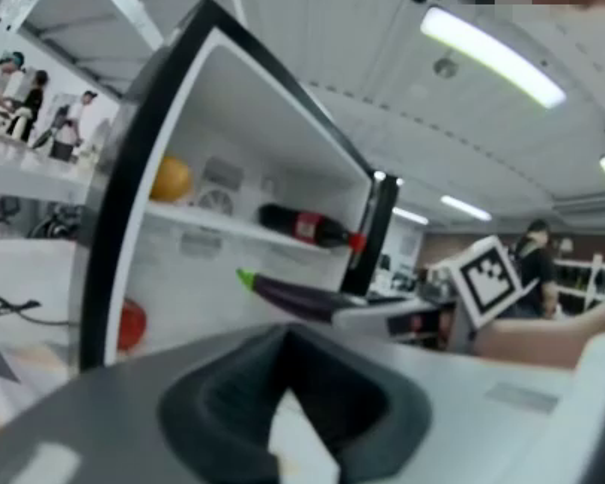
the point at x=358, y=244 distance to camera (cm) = 37.8
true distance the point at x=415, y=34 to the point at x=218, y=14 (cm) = 213.5
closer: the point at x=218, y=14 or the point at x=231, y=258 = point at x=218, y=14
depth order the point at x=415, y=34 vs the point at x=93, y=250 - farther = point at x=415, y=34
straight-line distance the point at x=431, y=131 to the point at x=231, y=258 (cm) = 319.9
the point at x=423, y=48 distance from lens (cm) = 138.8
